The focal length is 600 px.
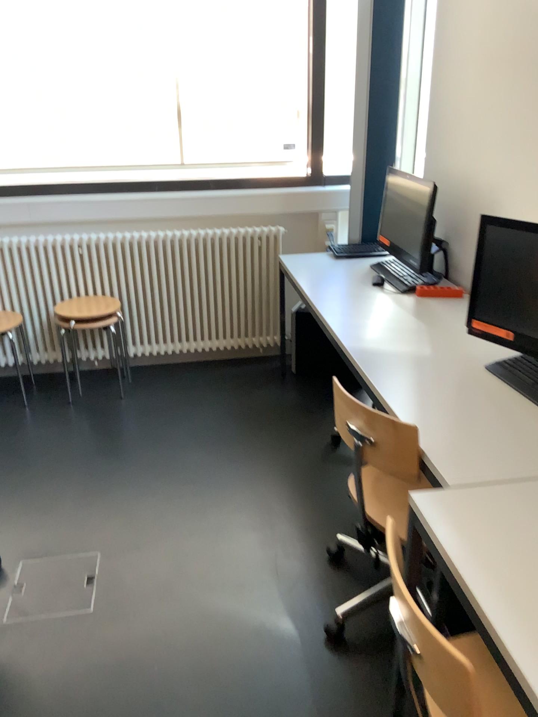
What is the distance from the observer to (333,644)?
5.93ft

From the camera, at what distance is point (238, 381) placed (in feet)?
11.5

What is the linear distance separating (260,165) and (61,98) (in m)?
1.17

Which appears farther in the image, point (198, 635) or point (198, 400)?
point (198, 400)

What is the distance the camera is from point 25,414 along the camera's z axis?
3189 mm

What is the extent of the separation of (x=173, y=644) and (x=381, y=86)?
275 centimetres

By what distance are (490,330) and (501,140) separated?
2.78ft

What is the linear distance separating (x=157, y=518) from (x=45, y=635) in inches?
24.2

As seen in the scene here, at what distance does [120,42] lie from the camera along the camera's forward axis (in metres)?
3.26

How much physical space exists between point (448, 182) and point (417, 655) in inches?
89.7

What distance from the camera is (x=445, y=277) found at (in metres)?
2.81

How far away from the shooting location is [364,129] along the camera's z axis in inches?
125

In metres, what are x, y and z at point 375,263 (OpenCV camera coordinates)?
(0.54, -0.44, 3.03)

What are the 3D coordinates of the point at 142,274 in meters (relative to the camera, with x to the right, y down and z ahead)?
(-0.73, -0.45, 3.50)

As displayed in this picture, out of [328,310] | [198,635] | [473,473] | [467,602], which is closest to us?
[467,602]

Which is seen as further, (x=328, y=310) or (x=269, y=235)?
(x=269, y=235)

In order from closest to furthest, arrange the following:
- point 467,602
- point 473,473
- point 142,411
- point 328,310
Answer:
point 467,602
point 473,473
point 328,310
point 142,411

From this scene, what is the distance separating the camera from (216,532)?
2297 mm

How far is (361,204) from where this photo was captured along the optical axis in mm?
3301

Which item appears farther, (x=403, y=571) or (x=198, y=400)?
(x=198, y=400)

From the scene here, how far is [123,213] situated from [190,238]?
0.40 m

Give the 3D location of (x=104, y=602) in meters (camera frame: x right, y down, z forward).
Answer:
(-0.54, 0.83, 1.98)

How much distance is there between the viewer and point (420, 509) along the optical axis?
4.16 ft
